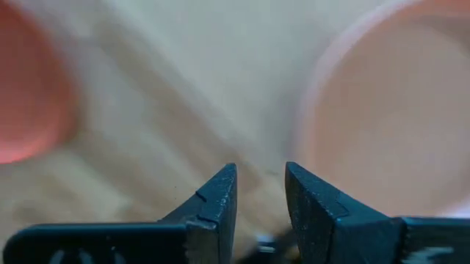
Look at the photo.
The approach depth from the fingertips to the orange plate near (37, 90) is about 205 millimeters.
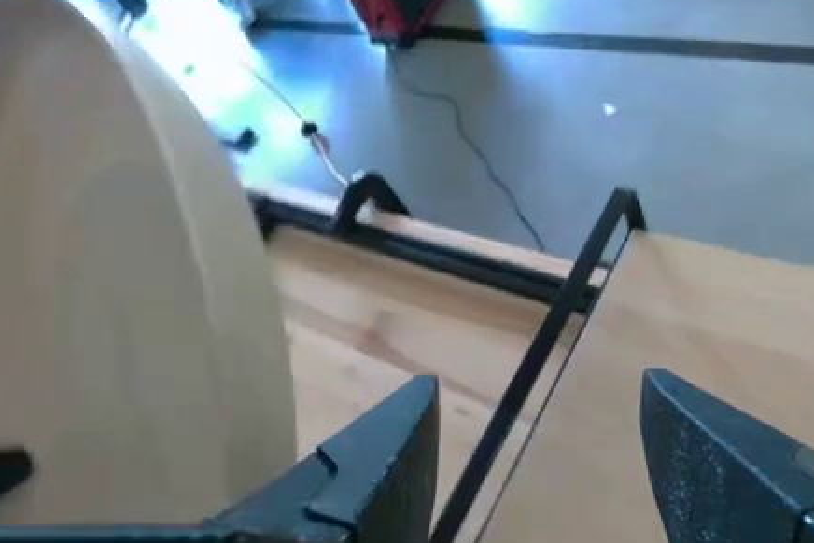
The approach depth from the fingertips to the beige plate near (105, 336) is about 82 millimeters.
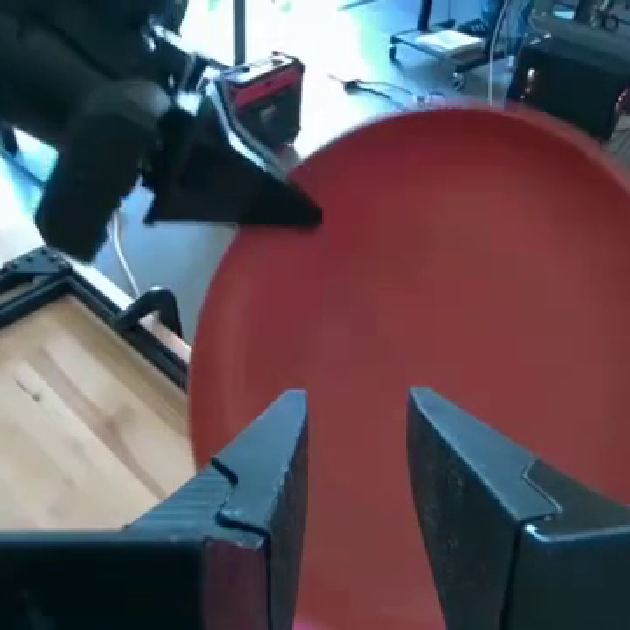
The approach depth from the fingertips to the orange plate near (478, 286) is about 147 millimeters.
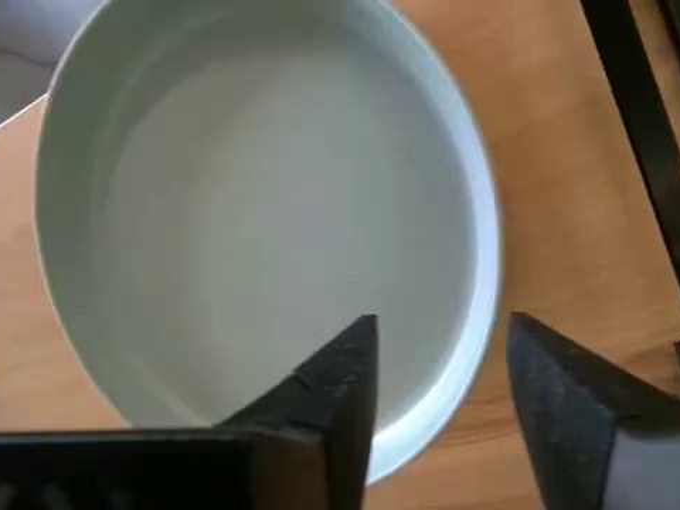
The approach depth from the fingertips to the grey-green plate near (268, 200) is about 94 millimeters.
